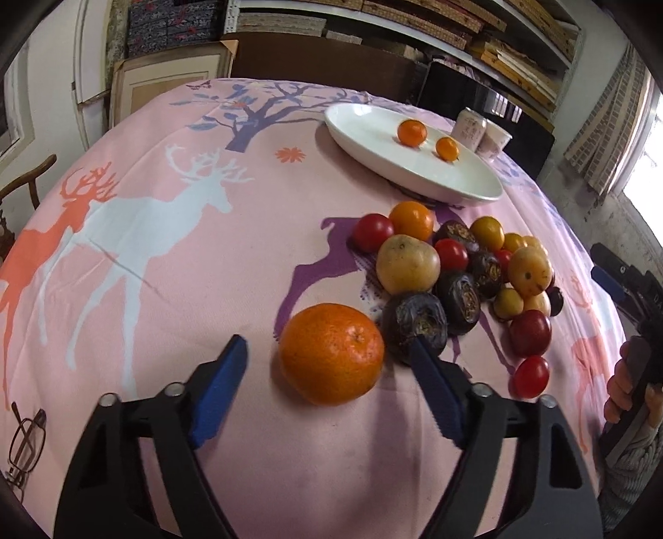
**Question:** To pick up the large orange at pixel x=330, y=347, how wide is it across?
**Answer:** approx. 44 mm

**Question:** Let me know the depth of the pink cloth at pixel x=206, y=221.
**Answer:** approx. 167 mm

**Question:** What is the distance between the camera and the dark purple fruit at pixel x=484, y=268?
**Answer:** approx. 169 mm

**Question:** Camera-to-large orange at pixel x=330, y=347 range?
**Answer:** approx. 94 mm

